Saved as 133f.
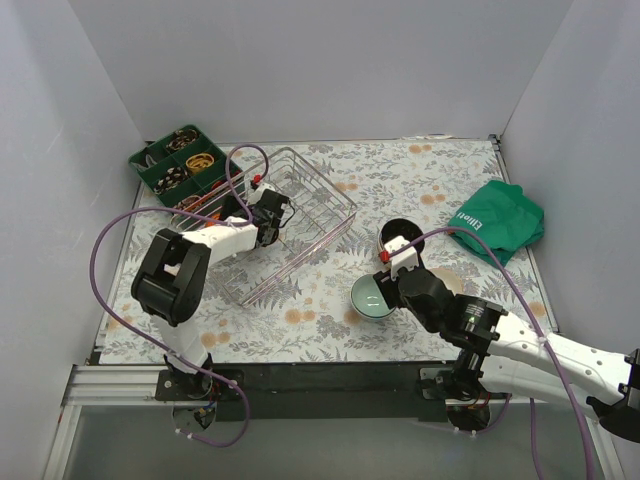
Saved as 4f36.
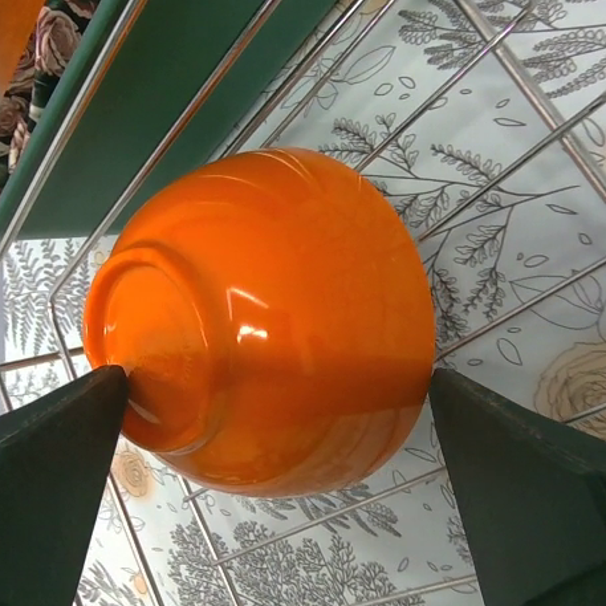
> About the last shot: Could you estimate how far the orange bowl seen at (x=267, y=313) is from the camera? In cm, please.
Roughly 11.5 centimetres.
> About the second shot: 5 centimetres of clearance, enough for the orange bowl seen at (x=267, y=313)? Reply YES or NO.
NO.
